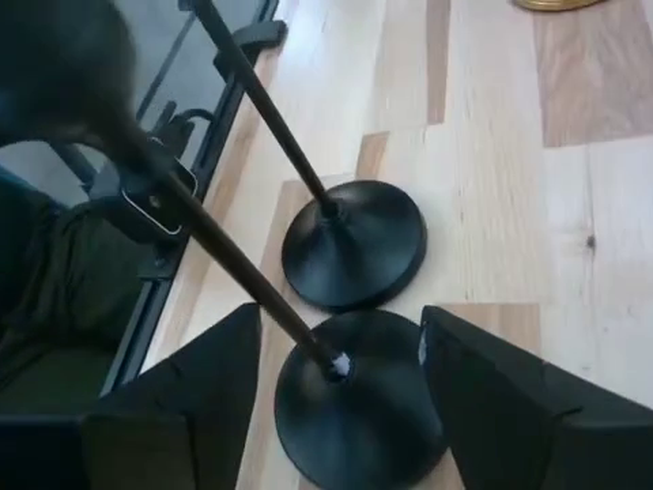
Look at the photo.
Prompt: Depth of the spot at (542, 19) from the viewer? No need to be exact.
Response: 0.24 m

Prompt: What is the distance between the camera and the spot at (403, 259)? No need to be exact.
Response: 0.18 m

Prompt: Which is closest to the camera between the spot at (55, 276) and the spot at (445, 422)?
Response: the spot at (445, 422)

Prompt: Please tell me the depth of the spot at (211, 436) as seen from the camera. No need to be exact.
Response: 0.07 m

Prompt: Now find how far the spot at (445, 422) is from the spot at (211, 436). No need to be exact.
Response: 0.05 m

